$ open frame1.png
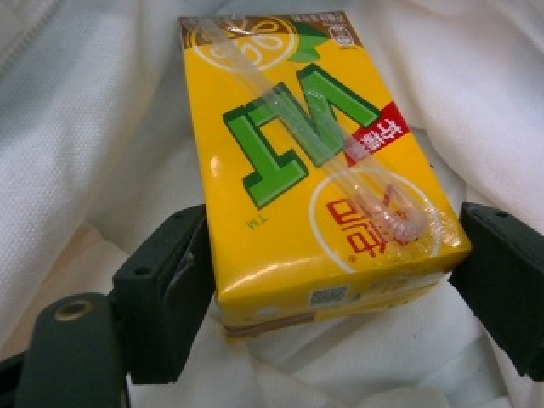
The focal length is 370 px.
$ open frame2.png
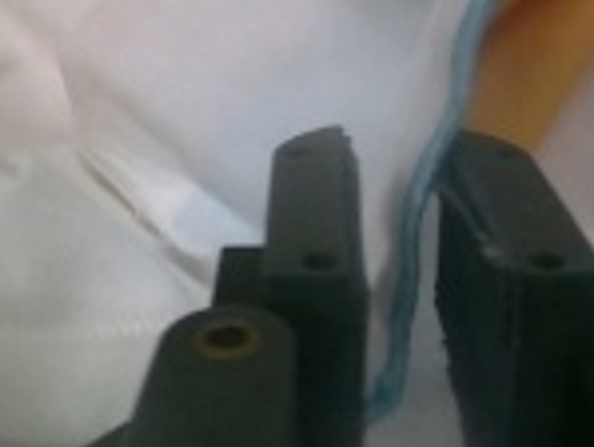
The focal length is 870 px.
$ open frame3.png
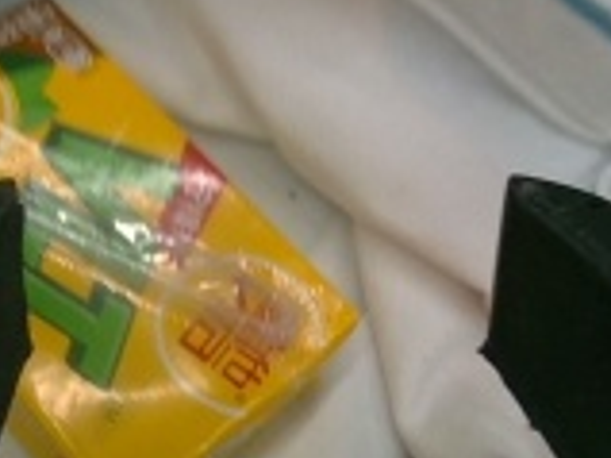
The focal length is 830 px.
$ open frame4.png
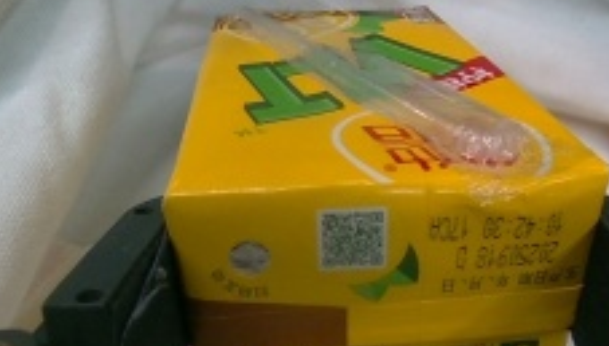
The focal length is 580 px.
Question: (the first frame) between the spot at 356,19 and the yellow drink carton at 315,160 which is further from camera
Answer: The spot at 356,19.

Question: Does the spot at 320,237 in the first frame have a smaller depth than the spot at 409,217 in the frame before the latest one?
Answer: Yes.

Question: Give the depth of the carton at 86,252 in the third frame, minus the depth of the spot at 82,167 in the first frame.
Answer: 58 mm.

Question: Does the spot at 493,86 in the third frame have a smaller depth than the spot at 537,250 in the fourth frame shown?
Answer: No.

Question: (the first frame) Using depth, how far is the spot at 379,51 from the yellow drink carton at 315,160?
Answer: Approximately 91 mm.

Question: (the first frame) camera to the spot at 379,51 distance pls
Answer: Approximately 152 mm.

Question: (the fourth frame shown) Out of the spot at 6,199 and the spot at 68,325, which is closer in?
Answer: The spot at 68,325.

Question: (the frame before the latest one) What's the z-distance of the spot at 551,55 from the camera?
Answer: Approximately 215 mm.

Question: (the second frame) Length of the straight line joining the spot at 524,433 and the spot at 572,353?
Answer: Approximately 8 mm.

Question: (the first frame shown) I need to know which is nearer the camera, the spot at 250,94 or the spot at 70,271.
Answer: The spot at 250,94.

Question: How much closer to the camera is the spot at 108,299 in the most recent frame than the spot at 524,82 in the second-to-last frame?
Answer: 156 mm.

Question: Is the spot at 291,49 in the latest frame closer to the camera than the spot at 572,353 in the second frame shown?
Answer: No.

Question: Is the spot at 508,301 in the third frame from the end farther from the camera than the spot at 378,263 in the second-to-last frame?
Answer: No.

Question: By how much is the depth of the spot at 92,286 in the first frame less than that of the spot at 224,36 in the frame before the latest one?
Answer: 93 mm.

